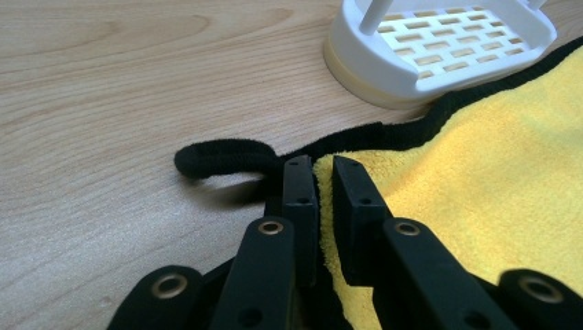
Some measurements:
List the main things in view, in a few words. Gripper, yellow cloth, white slotted holder, wooden surface
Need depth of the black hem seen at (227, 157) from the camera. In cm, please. 9.1
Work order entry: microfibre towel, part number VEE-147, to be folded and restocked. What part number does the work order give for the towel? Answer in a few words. VEE-147
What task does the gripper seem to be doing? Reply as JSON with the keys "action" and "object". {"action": "grasping", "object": "yellow cloth"}
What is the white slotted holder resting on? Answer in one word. Table
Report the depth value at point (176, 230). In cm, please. 9.6
